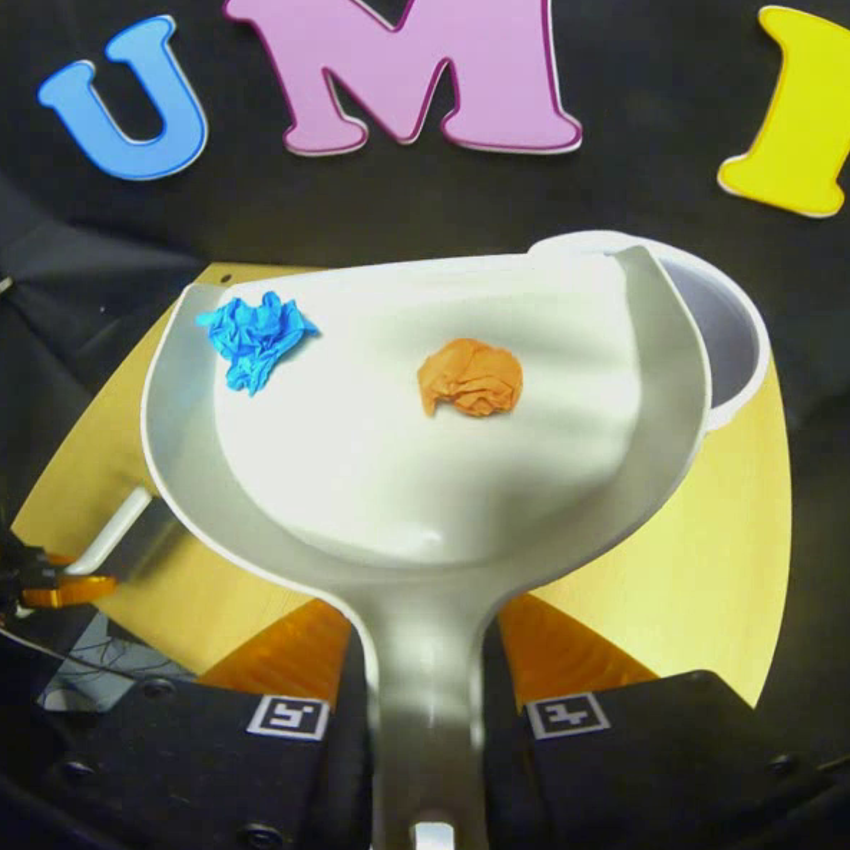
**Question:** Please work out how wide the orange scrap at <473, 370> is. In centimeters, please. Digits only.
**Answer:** 4.1

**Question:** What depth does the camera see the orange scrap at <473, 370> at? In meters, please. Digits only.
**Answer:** 0.180

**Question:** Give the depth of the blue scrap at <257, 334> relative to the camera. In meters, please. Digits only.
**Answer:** 0.191

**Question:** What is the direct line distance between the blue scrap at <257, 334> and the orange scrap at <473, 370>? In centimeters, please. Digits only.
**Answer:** 9.5

